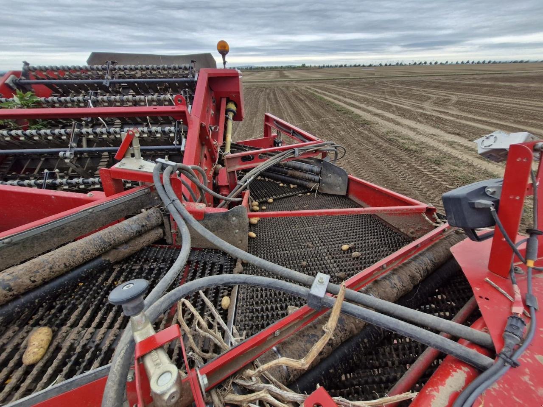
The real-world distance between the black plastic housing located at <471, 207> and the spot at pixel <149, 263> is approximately 100.7 centimeters.
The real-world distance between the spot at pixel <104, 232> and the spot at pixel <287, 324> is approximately 64.5 centimeters.
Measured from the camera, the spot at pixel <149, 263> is 117.3 centimeters away.
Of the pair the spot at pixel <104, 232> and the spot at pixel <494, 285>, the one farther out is the spot at pixel <104, 232>.
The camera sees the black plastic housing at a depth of 81.0 centimeters.
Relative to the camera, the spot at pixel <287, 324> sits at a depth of 83.5 centimeters.
